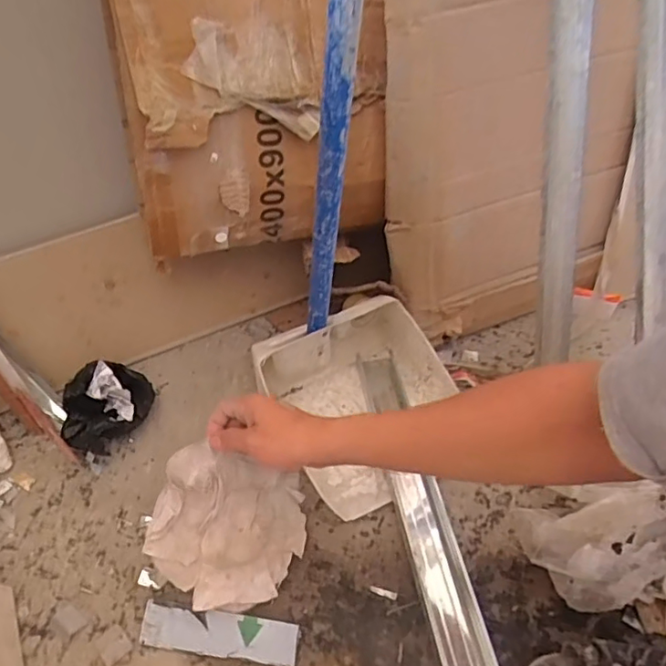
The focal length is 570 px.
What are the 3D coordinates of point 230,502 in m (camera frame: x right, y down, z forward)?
(-0.106, 0.175, 0.566)

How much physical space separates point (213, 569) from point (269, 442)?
0.169 meters

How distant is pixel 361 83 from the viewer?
0.687 metres

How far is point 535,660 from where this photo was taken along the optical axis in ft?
1.712

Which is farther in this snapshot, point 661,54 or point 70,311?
point 70,311

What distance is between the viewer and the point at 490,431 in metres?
0.421

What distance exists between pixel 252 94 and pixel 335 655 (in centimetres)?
59.6

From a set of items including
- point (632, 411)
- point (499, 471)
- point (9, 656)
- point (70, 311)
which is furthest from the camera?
point (70, 311)

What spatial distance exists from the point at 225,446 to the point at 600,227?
60.6 cm

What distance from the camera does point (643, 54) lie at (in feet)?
1.718

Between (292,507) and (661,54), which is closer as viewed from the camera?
(661,54)

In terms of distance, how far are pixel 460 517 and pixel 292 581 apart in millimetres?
202

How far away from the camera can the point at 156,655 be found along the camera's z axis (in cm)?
52.8

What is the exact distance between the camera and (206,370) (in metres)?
0.795

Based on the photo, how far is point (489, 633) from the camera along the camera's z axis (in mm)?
551

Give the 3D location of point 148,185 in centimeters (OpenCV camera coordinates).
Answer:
(-21.2, -16.7, 64.2)

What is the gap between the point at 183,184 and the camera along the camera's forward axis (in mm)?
640

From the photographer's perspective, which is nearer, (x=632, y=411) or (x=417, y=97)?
(x=632, y=411)

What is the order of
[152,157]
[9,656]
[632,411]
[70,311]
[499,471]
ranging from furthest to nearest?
[70,311], [152,157], [9,656], [499,471], [632,411]

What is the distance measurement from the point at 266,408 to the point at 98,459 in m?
0.300

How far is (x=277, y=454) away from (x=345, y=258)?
0.369 metres

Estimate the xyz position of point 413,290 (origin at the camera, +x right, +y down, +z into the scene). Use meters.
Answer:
(0.102, -0.053, 0.750)

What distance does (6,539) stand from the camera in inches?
24.05
